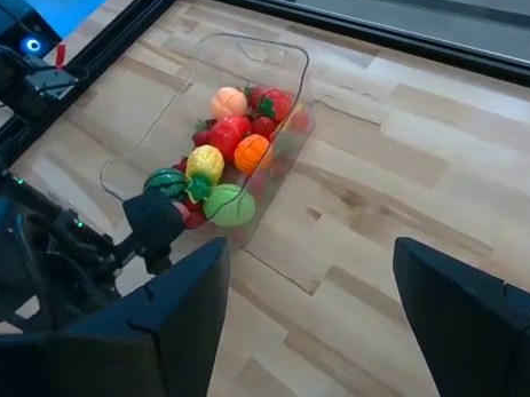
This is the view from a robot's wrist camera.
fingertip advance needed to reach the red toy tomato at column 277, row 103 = 0.414 m
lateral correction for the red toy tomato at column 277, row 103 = Left
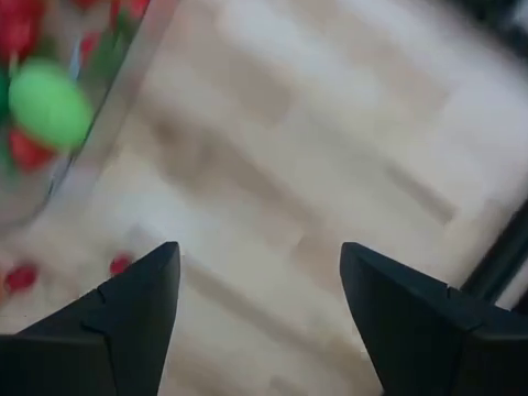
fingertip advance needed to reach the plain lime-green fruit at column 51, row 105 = 0.169 m
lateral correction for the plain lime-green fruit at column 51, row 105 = Left
